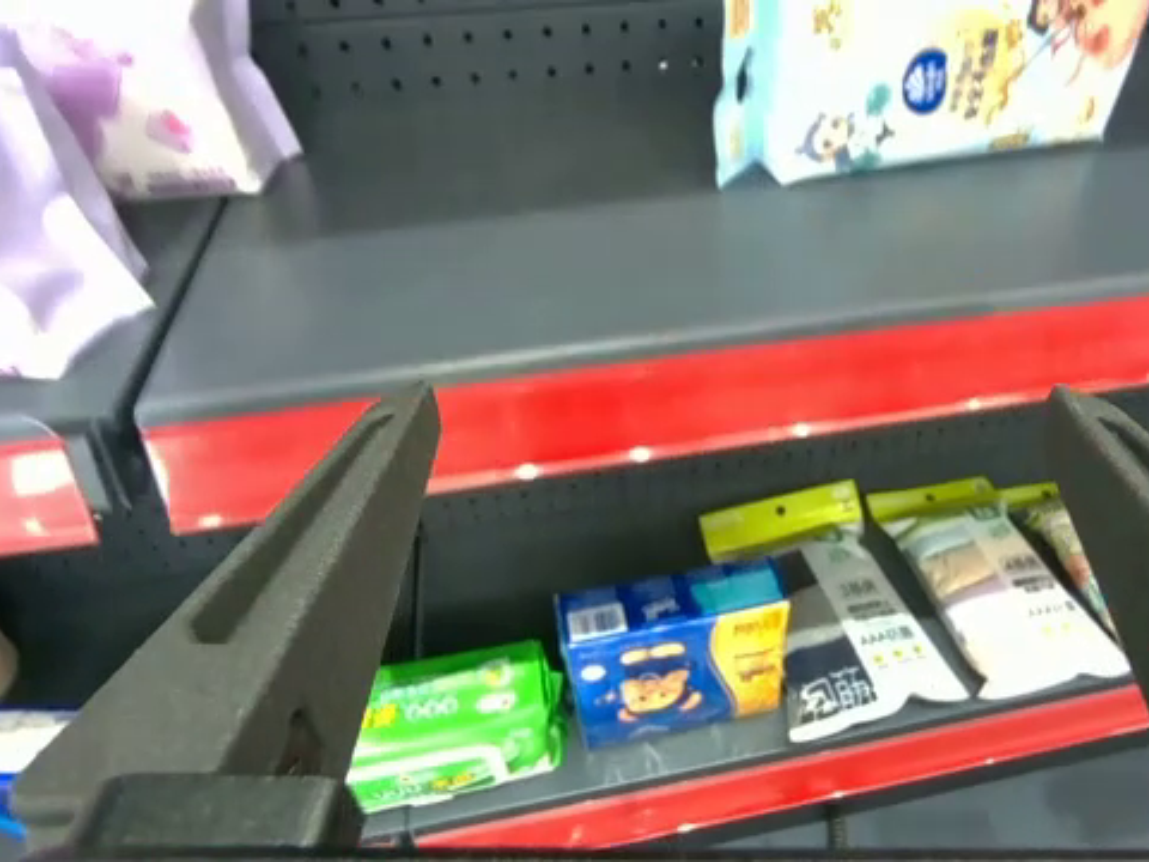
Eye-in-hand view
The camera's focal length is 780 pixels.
Can I get the width of the blue box at (673, 638)? Roughly is fine. Tell me briefly.
Answer: Just about 16 cm.
camera to the green wipes pack at (465, 717) distance pls
Roughly is fine. Tell me briefly.
Answer: 54 cm.
At what distance from the camera does the blue box at (673, 638) appear? Roughly is fine. Answer in a sentence.
Answer: The blue box at (673, 638) sits about 55 cm away.
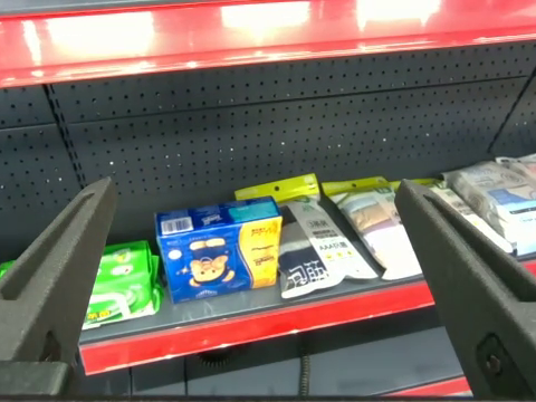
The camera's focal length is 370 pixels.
camera to the green wipes pack at (125, 297) distance pls
Roughly is fine. Tell me briefly.
Answer: 47 cm.
At what distance from the camera does the blue box at (220, 239) appear? Roughly is fine. Answer in a sentence.
Answer: The blue box at (220, 239) sits about 47 cm away.
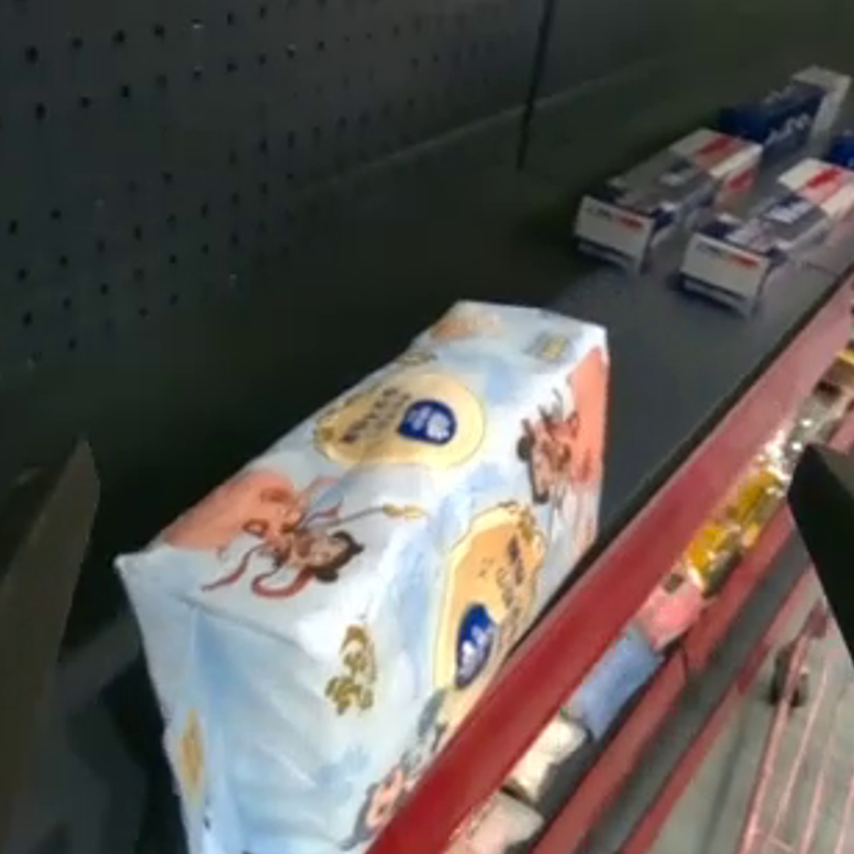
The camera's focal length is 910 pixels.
camera to the blue-and-white tissue pack at (342, 591) distance pls
Roughly is fine. Tell me briefly.
Answer: 24 cm.
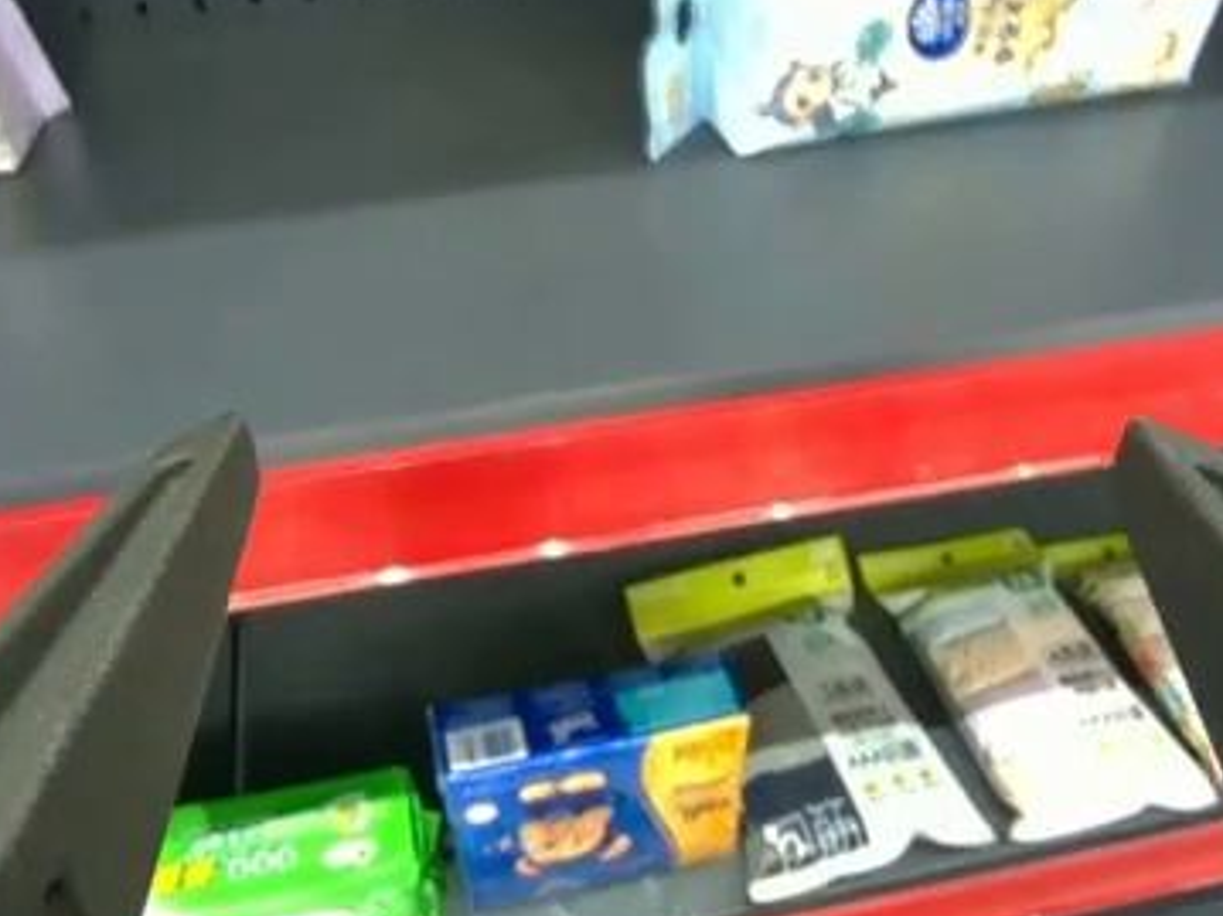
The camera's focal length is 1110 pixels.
camera to the blue box at (591, 767) distance pls
Roughly is fine. Tell me briefly.
Answer: 57 cm.
